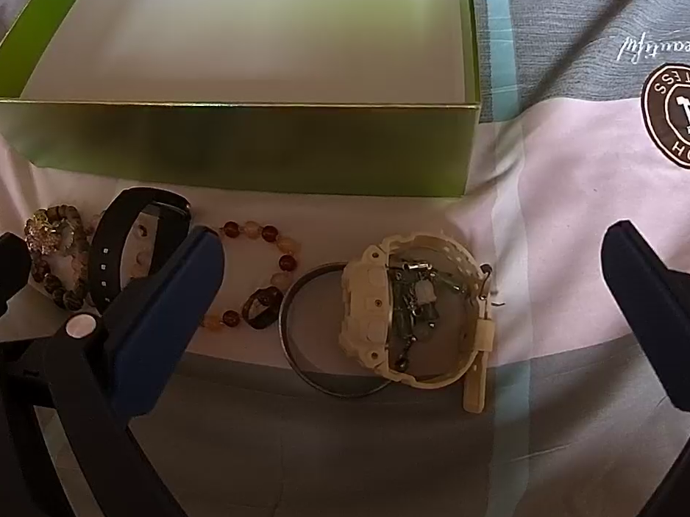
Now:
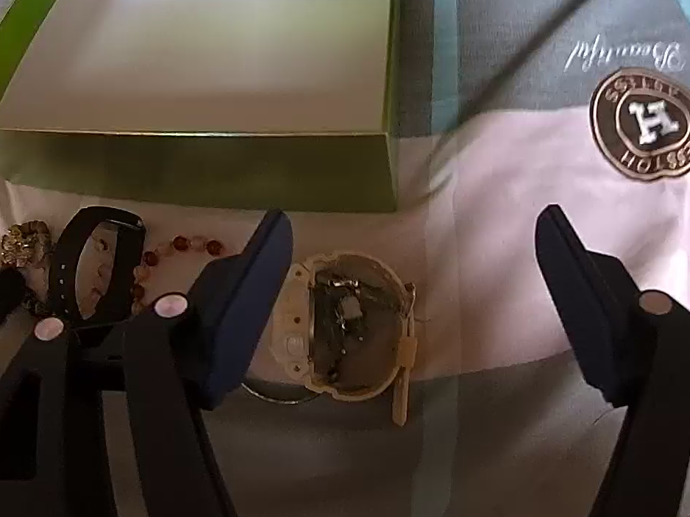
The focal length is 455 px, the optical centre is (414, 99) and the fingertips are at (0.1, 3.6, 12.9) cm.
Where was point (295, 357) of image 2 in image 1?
[373, 343]
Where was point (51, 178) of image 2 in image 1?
[83, 160]
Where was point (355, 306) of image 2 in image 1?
[429, 290]
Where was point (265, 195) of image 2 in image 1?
[324, 179]
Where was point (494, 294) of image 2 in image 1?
[561, 278]
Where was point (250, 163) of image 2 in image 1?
[310, 143]
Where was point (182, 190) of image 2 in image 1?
[231, 173]
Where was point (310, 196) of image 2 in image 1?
[373, 178]
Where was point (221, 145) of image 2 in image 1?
[281, 121]
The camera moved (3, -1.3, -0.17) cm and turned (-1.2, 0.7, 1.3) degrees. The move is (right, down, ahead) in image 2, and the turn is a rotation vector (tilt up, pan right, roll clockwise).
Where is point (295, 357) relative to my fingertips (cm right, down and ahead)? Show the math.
In image 1: (373, 343)
Lens distortion: too large to triangulate
Depth by eye ≈ 14.7 cm
Right of the camera ≈ -4.5 cm
Down from the camera ≈ 9.7 cm
From the fingertips = (right, down, depth) − fingertips = (-4.5, 9.7, 14.7) − (0.1, 3.6, 12.9) = (-4.6, 6.1, 1.8) cm
Between the fingers? no
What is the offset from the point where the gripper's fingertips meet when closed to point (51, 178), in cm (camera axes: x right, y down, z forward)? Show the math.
In image 1: (83, 160)
Lens distortion: too large to triangulate
Depth by eye ≈ 20.0 cm
Right of the camera ≈ -21.3 cm
Down from the camera ≈ 4.6 cm
From the fingertips = (right, down, depth) − fingertips = (-21.3, 4.6, 20.0) − (0.1, 3.6, 12.9) = (-21.4, 1.0, 7.1) cm
Between the fingers? no
